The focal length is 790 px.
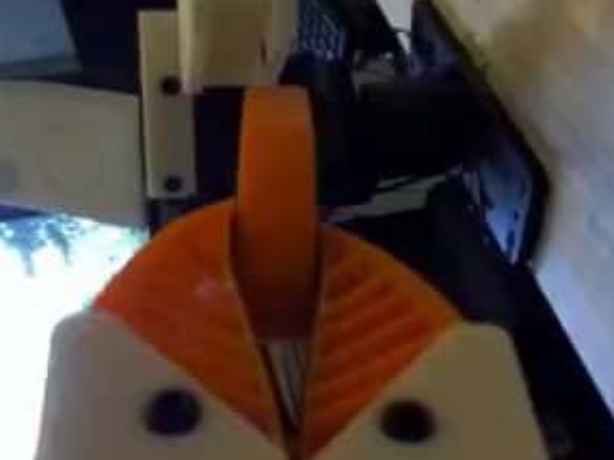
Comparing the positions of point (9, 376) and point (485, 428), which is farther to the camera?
point (9, 376)

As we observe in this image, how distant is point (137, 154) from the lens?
33.4cm

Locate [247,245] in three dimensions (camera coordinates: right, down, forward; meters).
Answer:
(-0.014, 0.004, 0.186)

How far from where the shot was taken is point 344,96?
439mm

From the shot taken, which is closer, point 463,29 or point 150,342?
point 150,342

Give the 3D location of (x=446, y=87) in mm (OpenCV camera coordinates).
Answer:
(84, -87, 478)

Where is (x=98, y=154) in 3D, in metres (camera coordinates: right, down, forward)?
(-0.090, -0.033, 0.337)

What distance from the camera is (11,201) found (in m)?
0.35

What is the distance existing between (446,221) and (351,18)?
1.025ft

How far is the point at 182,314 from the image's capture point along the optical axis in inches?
6.52

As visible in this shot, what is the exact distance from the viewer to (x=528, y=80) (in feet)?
1.36

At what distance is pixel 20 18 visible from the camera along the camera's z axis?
2.40 metres

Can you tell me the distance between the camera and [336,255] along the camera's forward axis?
179 mm

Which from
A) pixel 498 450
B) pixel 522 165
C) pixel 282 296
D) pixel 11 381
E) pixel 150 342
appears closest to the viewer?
pixel 498 450

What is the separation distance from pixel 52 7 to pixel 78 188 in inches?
89.71

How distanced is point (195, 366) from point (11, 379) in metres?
2.28

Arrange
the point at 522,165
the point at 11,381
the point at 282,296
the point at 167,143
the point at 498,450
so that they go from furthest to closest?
the point at 11,381, the point at 522,165, the point at 167,143, the point at 282,296, the point at 498,450

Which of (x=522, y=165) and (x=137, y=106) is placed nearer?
(x=137, y=106)

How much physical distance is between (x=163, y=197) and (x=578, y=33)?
7.78 inches

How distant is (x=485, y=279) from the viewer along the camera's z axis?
47.2 cm

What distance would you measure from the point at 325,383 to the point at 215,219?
0.05m

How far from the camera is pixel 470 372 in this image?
0.15m

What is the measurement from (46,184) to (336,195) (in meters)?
0.17
